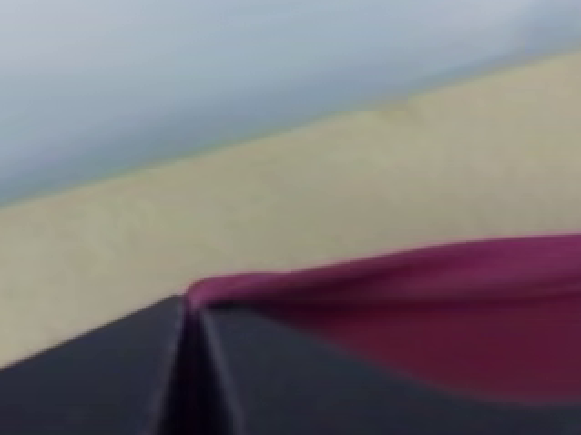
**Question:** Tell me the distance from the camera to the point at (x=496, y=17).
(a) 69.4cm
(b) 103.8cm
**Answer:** a

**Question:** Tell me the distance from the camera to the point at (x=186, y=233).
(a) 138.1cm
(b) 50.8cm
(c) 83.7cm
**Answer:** b

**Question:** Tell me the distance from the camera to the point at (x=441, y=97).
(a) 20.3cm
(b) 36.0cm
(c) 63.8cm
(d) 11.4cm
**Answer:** c

